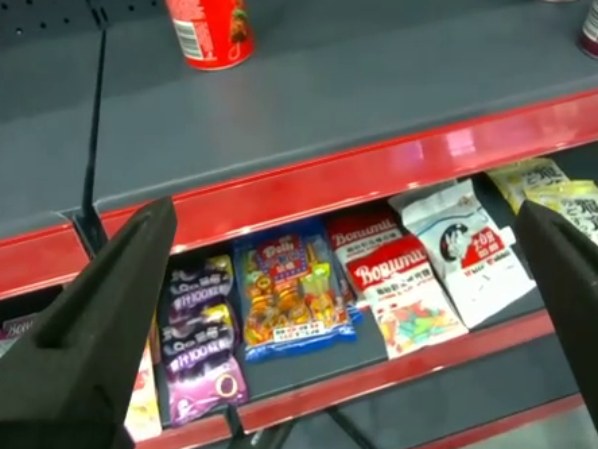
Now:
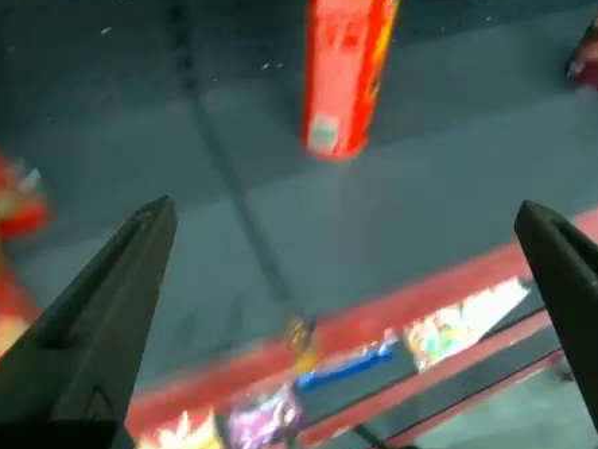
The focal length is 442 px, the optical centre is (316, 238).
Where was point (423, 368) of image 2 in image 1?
[395, 356]
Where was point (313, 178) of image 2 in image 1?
[179, 87]
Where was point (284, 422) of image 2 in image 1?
[227, 394]
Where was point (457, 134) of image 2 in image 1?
[358, 44]
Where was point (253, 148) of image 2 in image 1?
[137, 65]
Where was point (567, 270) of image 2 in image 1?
on the gripper
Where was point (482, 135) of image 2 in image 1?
[388, 44]
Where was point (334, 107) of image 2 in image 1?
[185, 0]
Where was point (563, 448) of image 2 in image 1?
out of view
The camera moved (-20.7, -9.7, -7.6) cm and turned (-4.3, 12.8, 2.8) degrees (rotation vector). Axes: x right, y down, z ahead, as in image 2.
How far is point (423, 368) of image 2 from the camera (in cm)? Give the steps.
Same point in image 1: (395, 356)
Lens distortion: small
Without the rotation = (395, 356) rotated by (4.3, -12.8, -2.8) degrees = (300, 318)
Disparity in x = 300 − 423 = -123 px
Pixels from centre = 300 − 316 = -16 px
Depth = (focal length × move right − pixels from centre × move ahead) ÷ disparity = (442 × (-20.7) − (-16) × (-7.6)) ÷ (-123) = (-9149.4 − 121.6) ÷ (-123) = -9271 ÷ (-123) = 75.4 cm
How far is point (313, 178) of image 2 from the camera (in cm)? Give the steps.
Same point in image 1: (179, 87)
Lens distortion: small
Without the rotation = (179, 87) rotated by (4.3, -12.8, -2.8) degrees = (45, 41)
Disparity in x = 45 − 313 = -268 px
Pixels from centre = 45 − 316 = -271 px
Depth = (focal length × move right − pixels from centre × move ahead) ÷ disparity = (442 × (-20.7) − (-271) × (-7.6)) ÷ (-268) = (-9149.4 − 2059.6) ÷ (-268) = -11209 ÷ (-268) = 41.8 cm
